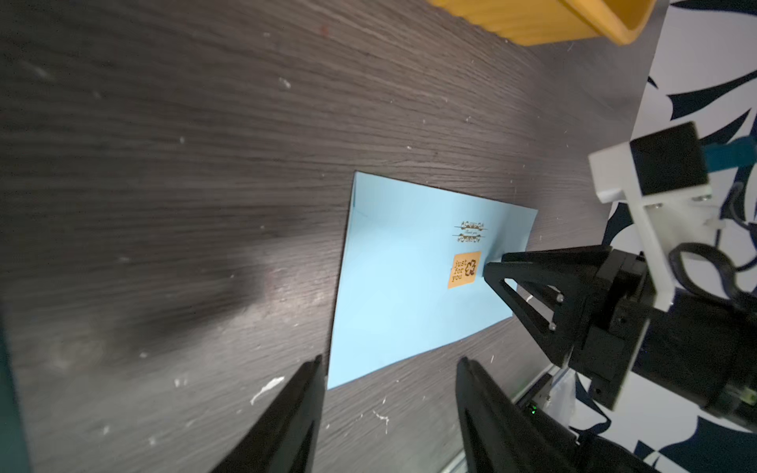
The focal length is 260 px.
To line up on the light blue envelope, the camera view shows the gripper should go up.
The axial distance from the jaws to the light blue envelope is 8.2 centimeters.
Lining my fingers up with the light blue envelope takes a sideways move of 1.7 centimeters right.
